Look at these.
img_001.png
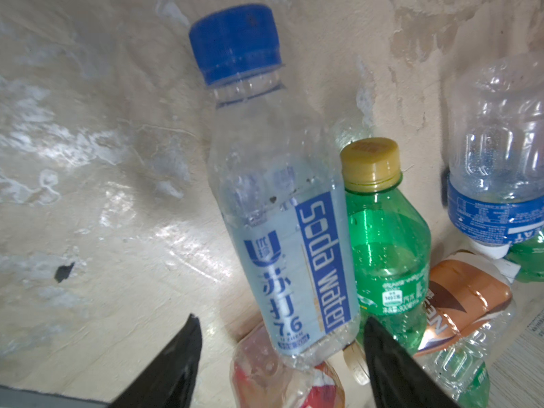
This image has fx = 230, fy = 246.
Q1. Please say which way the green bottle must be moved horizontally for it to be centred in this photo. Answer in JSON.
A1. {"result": "left"}

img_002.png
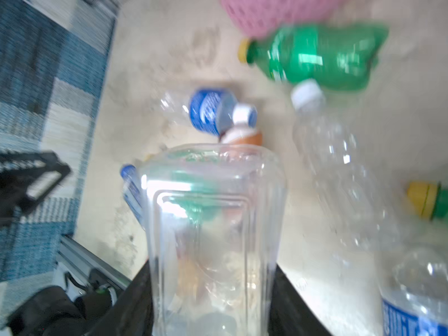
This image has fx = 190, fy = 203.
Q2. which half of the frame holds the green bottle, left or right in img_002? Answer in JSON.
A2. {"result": "right"}

